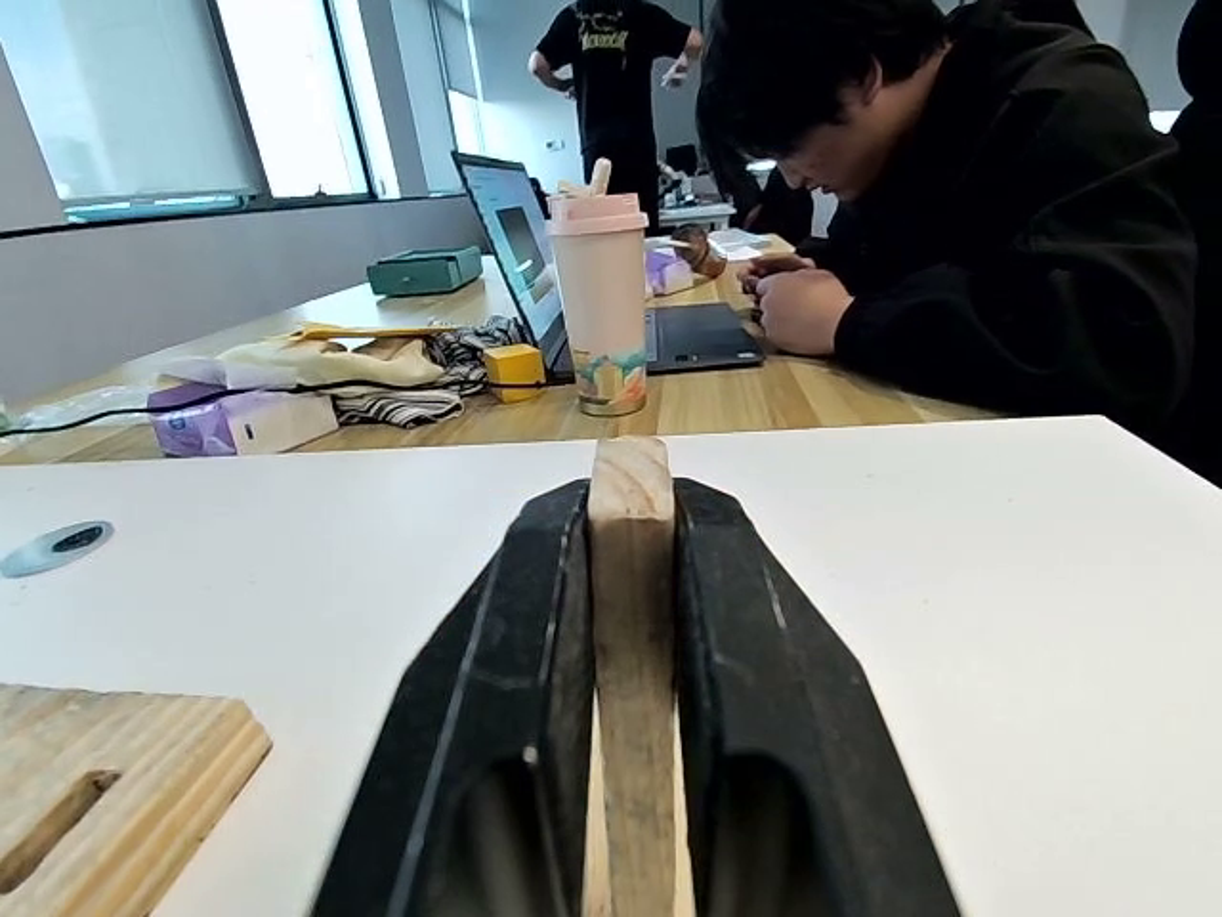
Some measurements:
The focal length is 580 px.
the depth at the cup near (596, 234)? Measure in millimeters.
454 millimeters
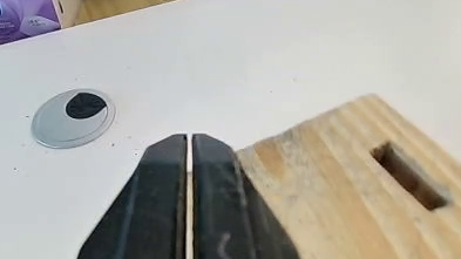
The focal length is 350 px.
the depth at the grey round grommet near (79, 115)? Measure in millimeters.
260 millimeters
